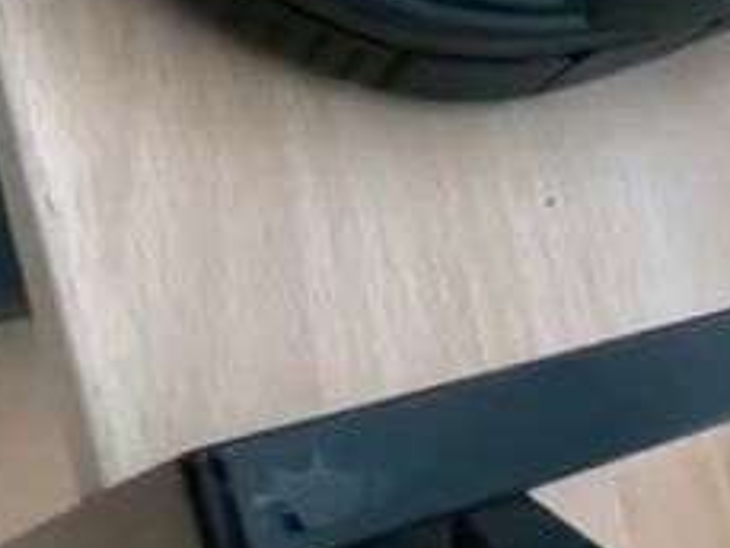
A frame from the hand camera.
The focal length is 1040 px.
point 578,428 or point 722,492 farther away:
point 722,492
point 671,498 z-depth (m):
0.33
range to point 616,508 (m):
0.32
